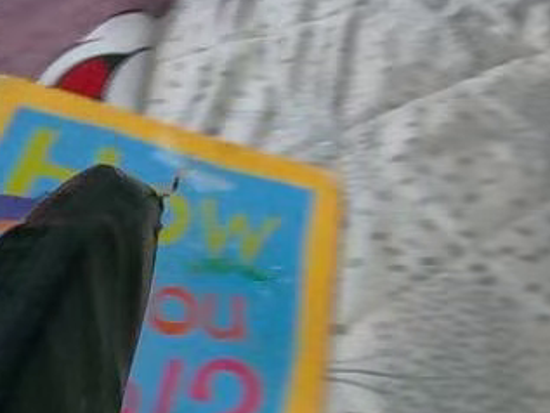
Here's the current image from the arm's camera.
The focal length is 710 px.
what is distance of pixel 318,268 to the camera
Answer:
around 0.292 m
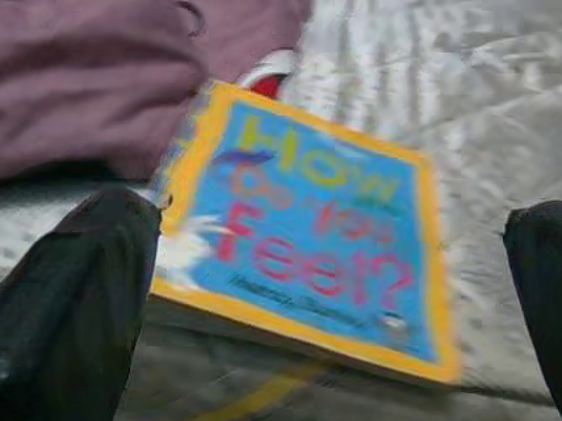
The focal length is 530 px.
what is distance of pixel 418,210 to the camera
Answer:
around 0.336 m
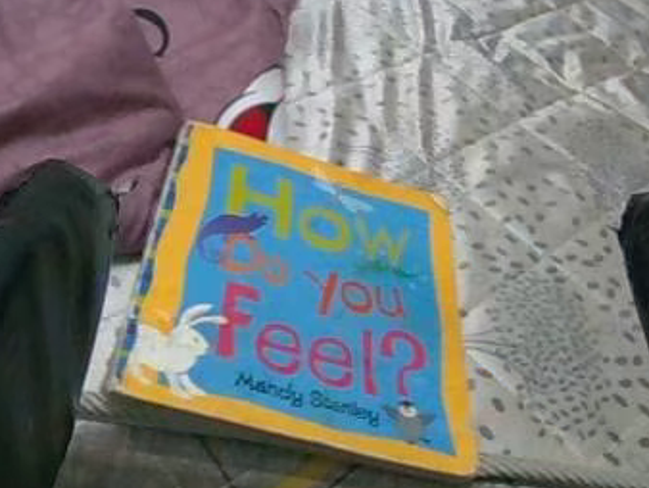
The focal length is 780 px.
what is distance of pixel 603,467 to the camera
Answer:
around 0.385 m
